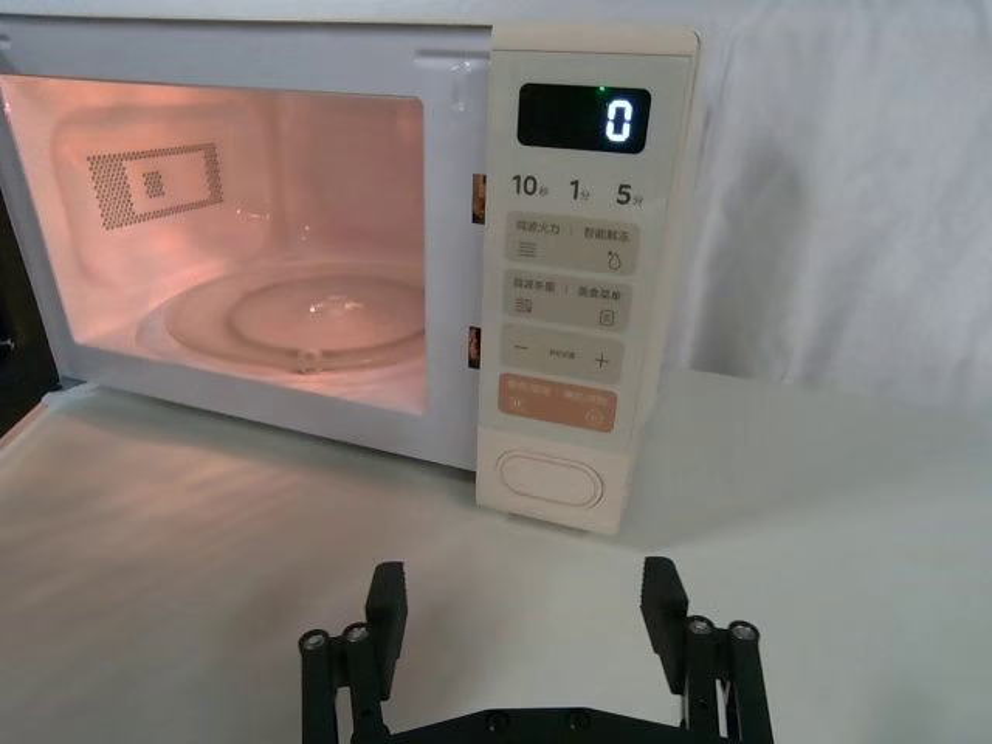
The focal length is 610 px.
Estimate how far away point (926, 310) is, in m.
0.54
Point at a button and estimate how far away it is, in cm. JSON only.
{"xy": [549, 476], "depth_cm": 32.2}
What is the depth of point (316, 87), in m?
0.27
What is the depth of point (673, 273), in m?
0.30
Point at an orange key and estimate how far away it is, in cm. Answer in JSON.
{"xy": [558, 405], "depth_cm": 30.2}
